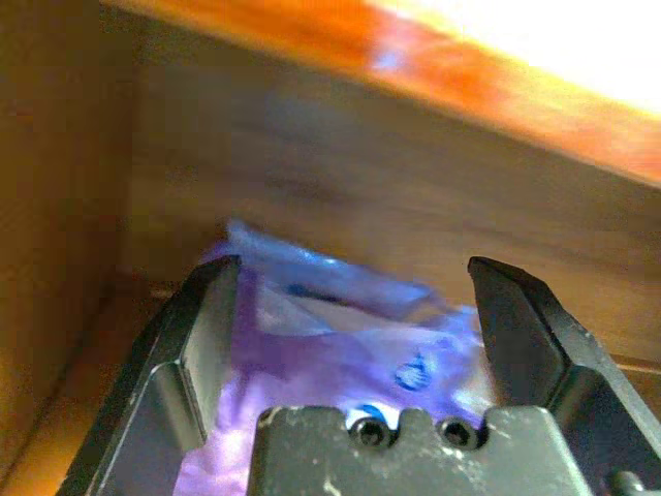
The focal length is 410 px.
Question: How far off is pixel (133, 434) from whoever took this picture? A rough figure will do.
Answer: 6 centimetres

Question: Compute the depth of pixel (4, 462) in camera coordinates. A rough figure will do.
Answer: 14 centimetres

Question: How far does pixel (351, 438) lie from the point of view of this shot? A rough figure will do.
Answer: 6 centimetres

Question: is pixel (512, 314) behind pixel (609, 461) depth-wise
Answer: yes

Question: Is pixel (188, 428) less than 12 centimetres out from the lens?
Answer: yes

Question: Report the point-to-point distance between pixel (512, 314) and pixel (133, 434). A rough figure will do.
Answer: 8 centimetres

